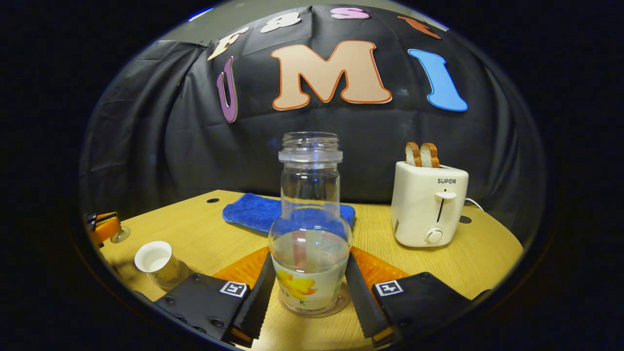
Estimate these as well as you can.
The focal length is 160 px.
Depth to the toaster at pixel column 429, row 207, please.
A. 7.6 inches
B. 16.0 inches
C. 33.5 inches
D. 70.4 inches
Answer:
A. 7.6 inches
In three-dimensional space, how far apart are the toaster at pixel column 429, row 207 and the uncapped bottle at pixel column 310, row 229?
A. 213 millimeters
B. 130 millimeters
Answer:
A. 213 millimeters
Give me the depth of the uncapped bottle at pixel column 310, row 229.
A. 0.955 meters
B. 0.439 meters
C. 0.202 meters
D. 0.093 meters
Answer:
D. 0.093 meters
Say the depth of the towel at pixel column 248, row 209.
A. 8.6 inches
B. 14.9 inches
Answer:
B. 14.9 inches
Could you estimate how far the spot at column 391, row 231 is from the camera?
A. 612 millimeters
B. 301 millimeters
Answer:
B. 301 millimeters
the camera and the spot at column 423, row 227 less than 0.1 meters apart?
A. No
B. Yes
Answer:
A. No
